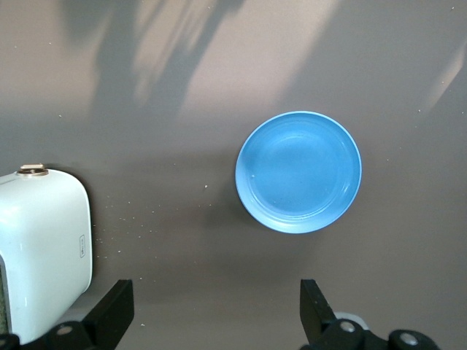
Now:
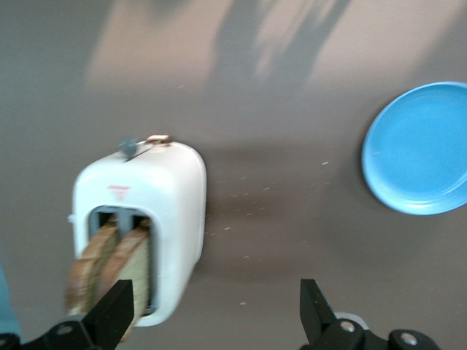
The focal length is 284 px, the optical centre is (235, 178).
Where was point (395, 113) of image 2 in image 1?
[264, 139]
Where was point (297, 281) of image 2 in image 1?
[194, 300]
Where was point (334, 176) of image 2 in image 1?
[216, 198]
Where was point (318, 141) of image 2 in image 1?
[197, 165]
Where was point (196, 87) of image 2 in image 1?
[75, 115]
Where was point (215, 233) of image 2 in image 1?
[108, 256]
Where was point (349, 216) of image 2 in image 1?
[235, 235]
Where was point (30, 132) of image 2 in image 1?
out of view
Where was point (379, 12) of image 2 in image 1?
[241, 47]
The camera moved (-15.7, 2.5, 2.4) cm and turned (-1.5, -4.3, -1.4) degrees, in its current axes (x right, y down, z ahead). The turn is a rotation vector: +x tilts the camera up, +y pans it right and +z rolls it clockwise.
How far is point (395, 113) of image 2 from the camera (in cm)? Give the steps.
Match in image 1: (264, 139)
Lens distortion: small
Without the rotation = (264, 139) rotated by (1.5, 4.3, 1.4) degrees = (287, 132)
Shift in x = 287 - 395 = -108 px
Pixels from centre = 287 - 235 = 52 px
Depth = (focal length * move right - pixels from centre * move ahead) / shift = (284 * (-15.7) - 52 * 2.4) / (-108) = (-4458.8 - 124.8) / (-108) = -4583.6 / (-108) = 42.4 cm
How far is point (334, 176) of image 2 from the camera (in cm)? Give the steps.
Match in image 1: (216, 198)
Lens distortion: small
Without the rotation = (216, 198) rotated by (1.5, 4.3, 1.4) degrees = (237, 190)
Shift in x = 237 - 334 = -97 px
Pixels from centre = 237 - 235 = 2 px
Depth = (focal length * move right - pixels from centre * move ahead) / shift = (284 * (-15.7) - 2 * 2.4) / (-97) = (-4458.8 - 4.8) / (-97) = -4463.6 / (-97) = 46.0 cm
